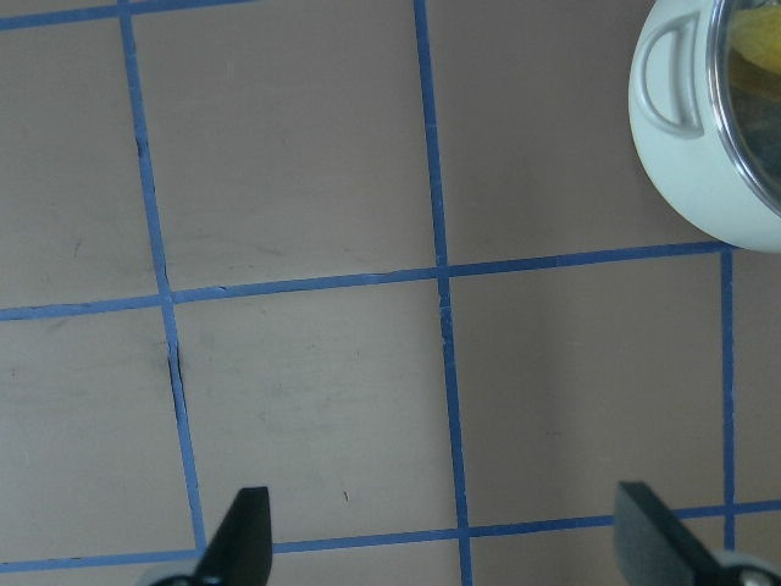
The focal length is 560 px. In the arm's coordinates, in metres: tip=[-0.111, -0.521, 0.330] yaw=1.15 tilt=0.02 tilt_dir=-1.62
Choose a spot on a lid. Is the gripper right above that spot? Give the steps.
Lid: pixel (745, 42)
Spot straight below the gripper: (417, 317)
Gap right in the image ≈ 0.223 m
Gap up in the image ≈ 0.201 m
Image right, in the arm's axes = (cos(yaw), sin(yaw)) = (cos(1.15), sin(1.15)) = (0.408, 0.913)
Image up, in the arm's axes = (-sin(yaw), cos(yaw)) = (-0.913, 0.408)
Move = gap right × image right + gap up × image up = 0.223 × (0.408, 0.913) + 0.201 × (-0.913, 0.408) = (-0.093, 0.286) m
New position = tip + move = (-0.111, -0.521) + (-0.093, 0.286) = (-0.204, -0.235) m
Distance to move = √((-0.093)² + 0.286²) = 0.301 m
Lined up (within 0.02 m)? 0.301 ≥ 0.02, so no
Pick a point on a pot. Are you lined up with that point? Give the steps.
Pot: pixel (703, 79)
Spot straight below the gripper: (417, 317)
Gap right in the image ≈ 0.170 m
Gap up in the image ≈ 0.164 m
Image right, in the arm's axes = (cos(yaw), sin(yaw)) = (cos(1.15), sin(1.15)) = (0.408, 0.913)
Image up, in the arm's axes = (-sin(yaw), cos(yaw)) = (-0.913, 0.408)
Move = gap right × image right + gap up × image up = 0.170 × (0.408, 0.913) + 0.164 × (-0.913, 0.408) = (-0.080, 0.222) m
New position = tip + move = (-0.111, -0.521) + (-0.080, 0.222) = (-0.191, -0.299) m
Distance to move = √((-0.080)² + 0.222²) = 0.236 m
Lined up (within 0.02 m)? 0.236 ≥ 0.02, so no
